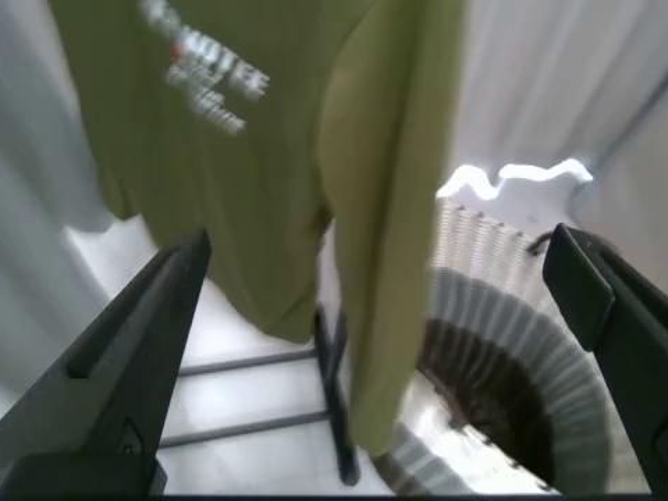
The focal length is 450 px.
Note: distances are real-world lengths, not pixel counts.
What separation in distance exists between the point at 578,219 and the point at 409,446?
115.7 cm

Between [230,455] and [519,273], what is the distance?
0.654 metres

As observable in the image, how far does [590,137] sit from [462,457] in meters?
1.294

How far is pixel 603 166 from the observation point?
4.545 ft

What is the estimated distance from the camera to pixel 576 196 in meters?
1.489

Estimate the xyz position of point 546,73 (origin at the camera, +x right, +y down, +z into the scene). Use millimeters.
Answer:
(588, -492, 1212)

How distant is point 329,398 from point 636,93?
4.156ft

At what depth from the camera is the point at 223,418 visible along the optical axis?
0.929 metres

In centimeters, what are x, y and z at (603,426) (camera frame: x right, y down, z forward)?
(43.2, 28.3, 69.6)

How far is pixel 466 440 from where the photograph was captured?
0.514 metres

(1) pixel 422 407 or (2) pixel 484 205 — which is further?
(2) pixel 484 205

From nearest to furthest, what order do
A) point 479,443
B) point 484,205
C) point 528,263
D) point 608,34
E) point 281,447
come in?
point 479,443
point 528,263
point 281,447
point 608,34
point 484,205

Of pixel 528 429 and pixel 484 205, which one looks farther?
pixel 484 205

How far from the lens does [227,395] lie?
0.960m

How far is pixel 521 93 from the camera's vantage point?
125.8 cm

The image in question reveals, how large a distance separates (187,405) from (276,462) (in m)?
0.221

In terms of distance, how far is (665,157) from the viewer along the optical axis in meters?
1.186

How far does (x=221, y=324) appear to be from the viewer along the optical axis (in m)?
1.070

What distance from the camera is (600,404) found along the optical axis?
0.708 metres

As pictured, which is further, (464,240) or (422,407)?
(464,240)

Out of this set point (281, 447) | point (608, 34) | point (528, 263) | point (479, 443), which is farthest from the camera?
point (608, 34)

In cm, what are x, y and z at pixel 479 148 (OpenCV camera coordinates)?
(46.0, -32.4, 139.9)

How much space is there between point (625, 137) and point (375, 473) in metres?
1.199
